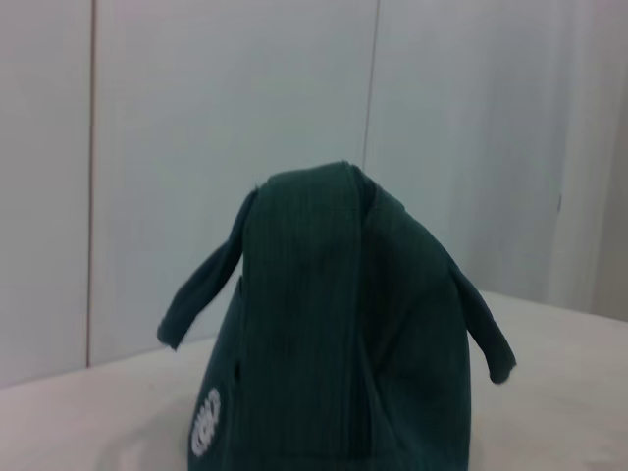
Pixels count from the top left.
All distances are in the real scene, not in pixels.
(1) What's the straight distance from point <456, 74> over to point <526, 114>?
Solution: 24.3cm
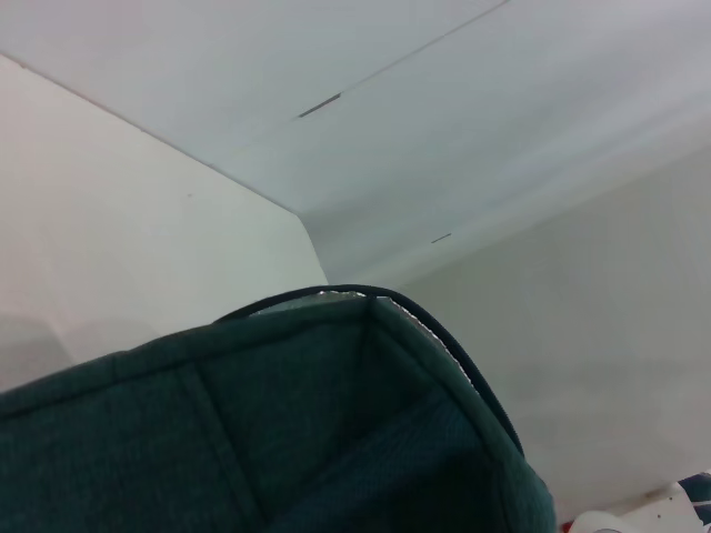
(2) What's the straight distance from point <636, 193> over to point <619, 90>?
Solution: 57.6cm
